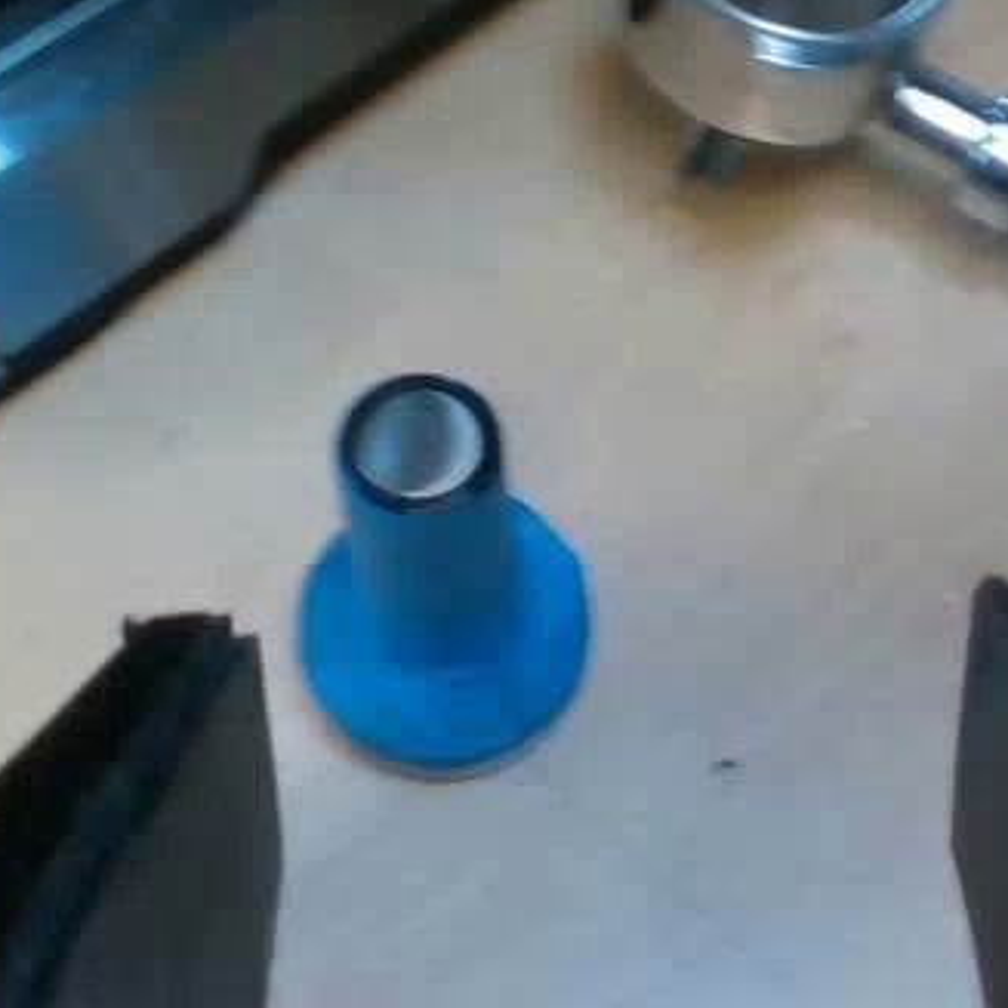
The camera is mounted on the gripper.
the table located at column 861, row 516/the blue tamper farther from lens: table
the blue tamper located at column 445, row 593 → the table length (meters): 0.096
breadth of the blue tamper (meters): 0.048
